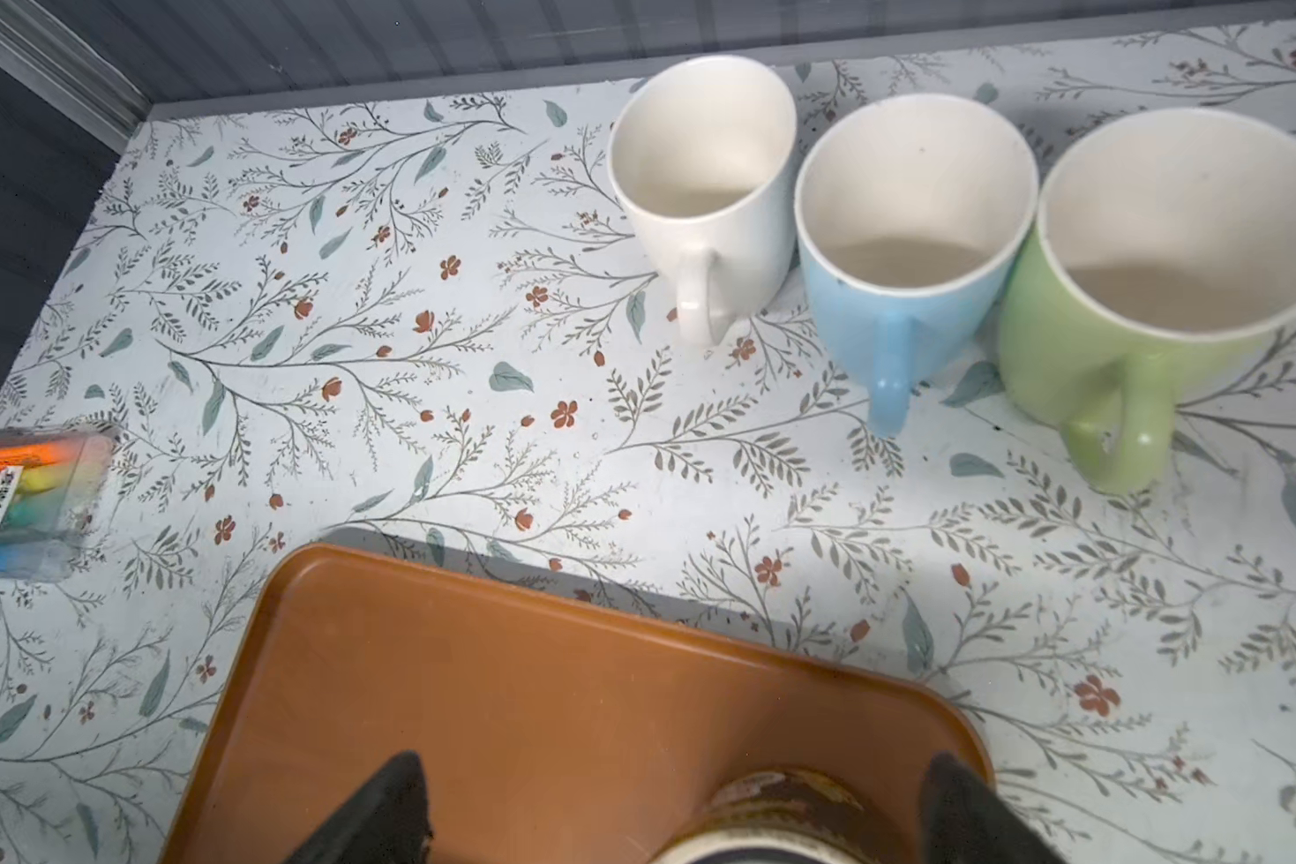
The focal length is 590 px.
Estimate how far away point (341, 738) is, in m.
0.310
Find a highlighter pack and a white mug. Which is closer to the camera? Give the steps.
Highlighter pack: at (18, 490), depth ≈ 41.0 cm
White mug: at (707, 130), depth ≈ 28.3 cm
Comparison: 28.3 < 41.0
Answer: white mug
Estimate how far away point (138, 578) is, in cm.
38.3
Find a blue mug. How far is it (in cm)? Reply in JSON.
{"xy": [918, 177], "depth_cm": 25.3}
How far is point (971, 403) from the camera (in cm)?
28.8
